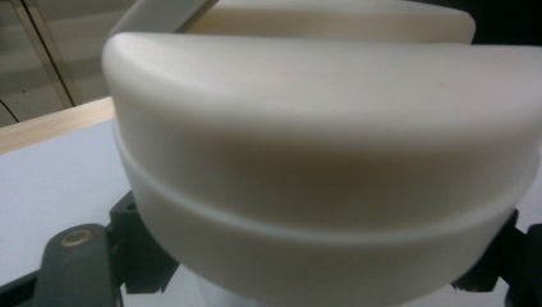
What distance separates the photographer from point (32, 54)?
40.94 inches

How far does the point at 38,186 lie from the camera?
0.180m

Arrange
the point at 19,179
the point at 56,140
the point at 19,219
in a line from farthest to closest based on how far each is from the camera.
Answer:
1. the point at 56,140
2. the point at 19,179
3. the point at 19,219

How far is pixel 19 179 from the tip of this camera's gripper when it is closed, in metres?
0.195

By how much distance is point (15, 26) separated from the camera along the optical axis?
0.976 meters

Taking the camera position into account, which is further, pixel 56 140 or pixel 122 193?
pixel 56 140

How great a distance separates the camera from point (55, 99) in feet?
3.783

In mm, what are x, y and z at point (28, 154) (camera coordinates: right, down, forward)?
(-183, 1, 208)

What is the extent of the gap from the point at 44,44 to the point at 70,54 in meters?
0.089

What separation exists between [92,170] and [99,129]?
5.8 centimetres

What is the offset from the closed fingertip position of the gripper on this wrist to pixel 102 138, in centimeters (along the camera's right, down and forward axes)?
(-14.7, -1.8, 11.2)

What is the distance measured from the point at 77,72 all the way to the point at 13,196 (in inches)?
49.00

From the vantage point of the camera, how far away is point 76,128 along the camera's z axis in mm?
281

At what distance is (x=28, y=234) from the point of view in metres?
0.150

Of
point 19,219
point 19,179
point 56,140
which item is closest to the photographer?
point 19,219

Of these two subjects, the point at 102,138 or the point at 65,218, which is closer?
the point at 65,218

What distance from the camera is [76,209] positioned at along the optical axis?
0.541 feet

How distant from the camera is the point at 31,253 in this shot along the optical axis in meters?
0.141

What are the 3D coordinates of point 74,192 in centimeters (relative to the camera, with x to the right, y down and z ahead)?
(-12.5, 2.5, 17.6)

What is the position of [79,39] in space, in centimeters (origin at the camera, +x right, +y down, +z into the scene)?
(-77.6, -46.6, 112.1)

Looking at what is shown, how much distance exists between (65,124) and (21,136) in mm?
38

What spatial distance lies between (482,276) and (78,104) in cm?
148.1

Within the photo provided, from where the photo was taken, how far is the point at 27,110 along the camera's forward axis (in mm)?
1096

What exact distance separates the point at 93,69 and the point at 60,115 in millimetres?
1104
